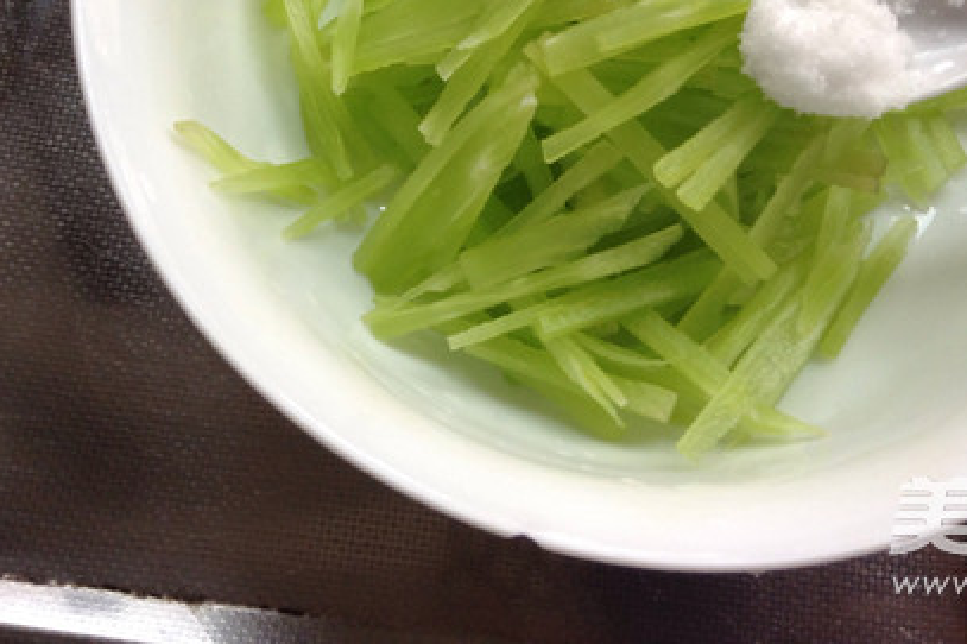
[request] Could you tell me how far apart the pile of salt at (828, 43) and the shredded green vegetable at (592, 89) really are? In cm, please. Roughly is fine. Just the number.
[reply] 4
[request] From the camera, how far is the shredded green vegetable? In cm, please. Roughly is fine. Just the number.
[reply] 31
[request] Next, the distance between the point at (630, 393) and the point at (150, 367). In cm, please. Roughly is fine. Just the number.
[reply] 10
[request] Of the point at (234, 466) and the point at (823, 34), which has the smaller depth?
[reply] point at (823, 34)
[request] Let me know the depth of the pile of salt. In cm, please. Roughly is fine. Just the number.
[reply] 29
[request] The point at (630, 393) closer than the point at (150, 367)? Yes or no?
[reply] yes
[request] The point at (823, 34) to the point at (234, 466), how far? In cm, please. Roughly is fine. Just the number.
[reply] 14
